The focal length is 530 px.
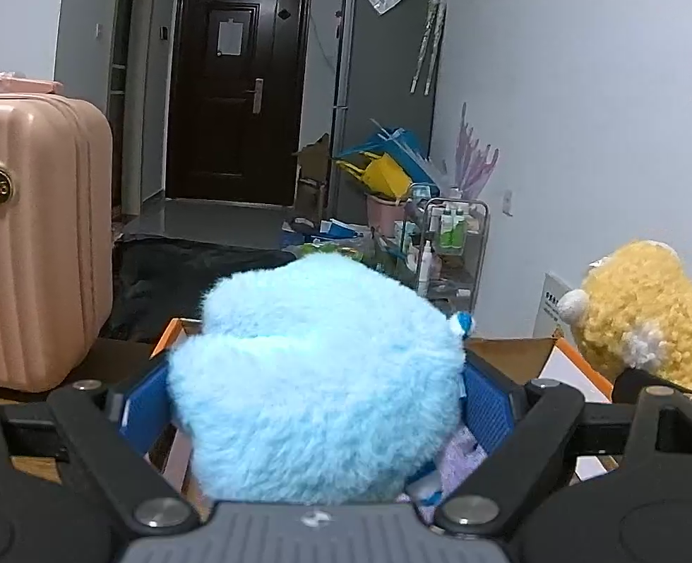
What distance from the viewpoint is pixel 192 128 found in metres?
4.488

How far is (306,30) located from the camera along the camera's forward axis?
4288 millimetres

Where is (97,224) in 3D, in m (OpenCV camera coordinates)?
(-0.211, -0.045, 0.413)

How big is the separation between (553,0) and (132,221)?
334.3 cm

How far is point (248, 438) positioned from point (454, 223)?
5.995 feet

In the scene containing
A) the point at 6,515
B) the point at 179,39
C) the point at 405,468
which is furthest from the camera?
the point at 179,39

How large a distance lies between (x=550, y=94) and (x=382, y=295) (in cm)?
156.4

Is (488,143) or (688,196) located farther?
(488,143)

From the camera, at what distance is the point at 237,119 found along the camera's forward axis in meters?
4.507

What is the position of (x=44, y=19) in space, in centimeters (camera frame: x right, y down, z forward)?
(-149.7, -127.2, 207.1)

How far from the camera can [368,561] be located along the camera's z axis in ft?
0.181

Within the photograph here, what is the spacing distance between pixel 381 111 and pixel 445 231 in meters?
1.234

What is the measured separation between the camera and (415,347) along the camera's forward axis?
0.137 metres

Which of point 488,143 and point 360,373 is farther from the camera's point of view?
point 488,143

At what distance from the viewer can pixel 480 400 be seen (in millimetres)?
126

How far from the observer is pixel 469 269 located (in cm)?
210.9

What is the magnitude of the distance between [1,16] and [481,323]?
106.86 inches

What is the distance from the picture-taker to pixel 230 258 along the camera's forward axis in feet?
3.925

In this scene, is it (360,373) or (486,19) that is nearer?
(360,373)

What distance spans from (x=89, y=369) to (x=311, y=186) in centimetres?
402.0

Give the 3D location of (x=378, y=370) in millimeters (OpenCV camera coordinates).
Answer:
(8, 22, 128)

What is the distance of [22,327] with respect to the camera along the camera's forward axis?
343mm

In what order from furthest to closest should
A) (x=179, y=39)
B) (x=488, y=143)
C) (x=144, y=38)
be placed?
(x=179, y=39) > (x=144, y=38) > (x=488, y=143)
